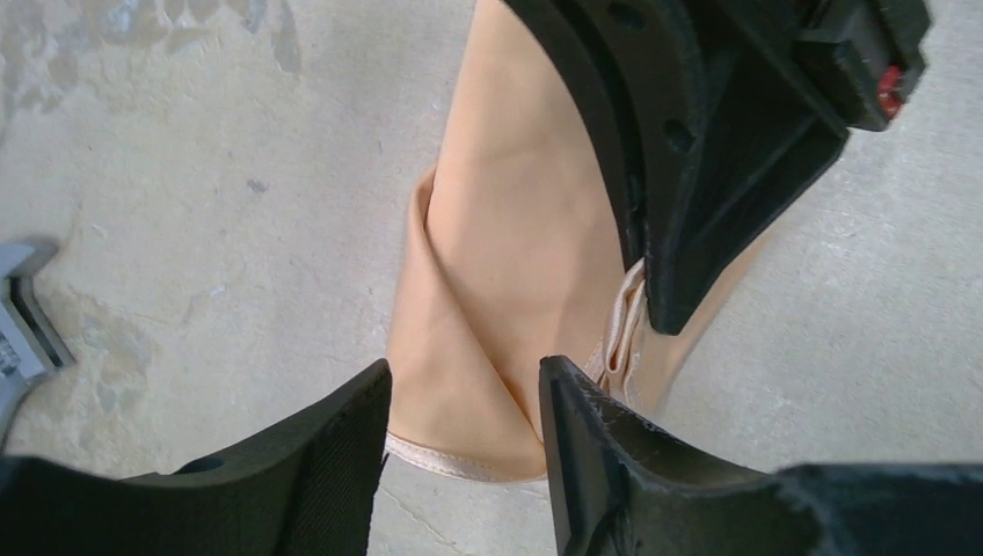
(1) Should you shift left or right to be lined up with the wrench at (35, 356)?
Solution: The wrench at (35, 356) is positioned to the gripper's left.
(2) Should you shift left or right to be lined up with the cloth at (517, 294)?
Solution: The cloth at (517, 294) is positioned to the gripper's right.
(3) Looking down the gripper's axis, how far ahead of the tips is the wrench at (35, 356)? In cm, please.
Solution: The approach depth from the fingertips to the wrench at (35, 356) is about 5 cm.
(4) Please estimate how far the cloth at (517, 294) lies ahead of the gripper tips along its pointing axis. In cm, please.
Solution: Looking down the gripper's axis, the fingertips are behind the cloth at (517, 294) by 5 cm.
